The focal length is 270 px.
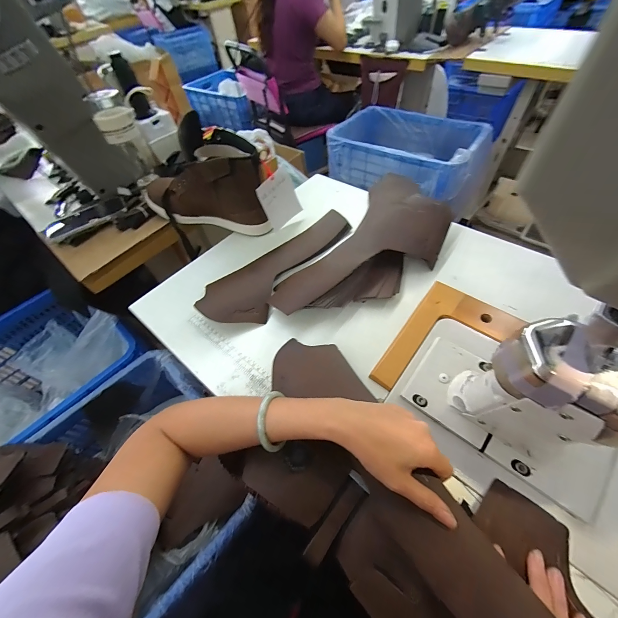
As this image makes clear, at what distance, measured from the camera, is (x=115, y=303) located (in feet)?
2.02

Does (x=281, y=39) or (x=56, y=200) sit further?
(x=281, y=39)

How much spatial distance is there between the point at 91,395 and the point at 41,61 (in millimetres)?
610

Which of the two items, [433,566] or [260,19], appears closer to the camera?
[433,566]

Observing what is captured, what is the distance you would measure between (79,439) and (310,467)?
1.876ft

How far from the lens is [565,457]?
0.28 meters

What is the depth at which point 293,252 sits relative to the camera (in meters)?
0.51

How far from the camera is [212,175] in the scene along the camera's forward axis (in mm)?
453

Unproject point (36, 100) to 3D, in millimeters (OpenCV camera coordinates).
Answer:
(-479, -367, 480)

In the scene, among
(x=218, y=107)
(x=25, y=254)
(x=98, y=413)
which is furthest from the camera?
(x=218, y=107)

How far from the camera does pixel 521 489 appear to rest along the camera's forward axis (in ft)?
0.94

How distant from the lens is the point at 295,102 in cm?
126.4

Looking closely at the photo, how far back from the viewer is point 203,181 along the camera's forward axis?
46.7 cm

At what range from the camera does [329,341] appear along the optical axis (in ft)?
1.34

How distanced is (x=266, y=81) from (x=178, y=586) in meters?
1.59

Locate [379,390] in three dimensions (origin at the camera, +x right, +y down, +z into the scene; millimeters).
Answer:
(95, 109, 365)

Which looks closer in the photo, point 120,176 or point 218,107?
point 120,176

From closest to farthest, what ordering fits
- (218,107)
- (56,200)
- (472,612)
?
(472,612) < (56,200) < (218,107)

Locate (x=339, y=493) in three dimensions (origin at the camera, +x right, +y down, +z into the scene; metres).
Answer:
(0.033, 0.199, 0.294)

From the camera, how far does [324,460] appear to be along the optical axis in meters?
0.31

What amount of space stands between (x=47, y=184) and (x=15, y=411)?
605 mm

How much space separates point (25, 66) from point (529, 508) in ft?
3.04

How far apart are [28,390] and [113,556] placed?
0.96 meters
